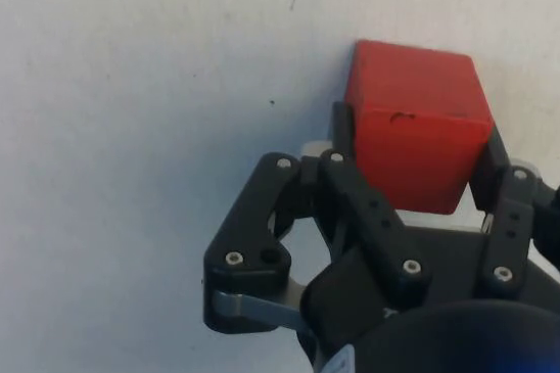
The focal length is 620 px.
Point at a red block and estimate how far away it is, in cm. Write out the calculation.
Pixel: (422, 117)
Edges: (354, 120), (487, 140)
Size in the image = sqrt((487 - 354)**2 + (140 - 120)**2) = 134 px
Actual size ~ 4.8 cm
Depth = focal length * actual size / size in the image = 620 * 4.8 / 134 = 22.2 cm
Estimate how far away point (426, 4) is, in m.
0.251
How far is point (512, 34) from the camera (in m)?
0.261
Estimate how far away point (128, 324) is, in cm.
38.8
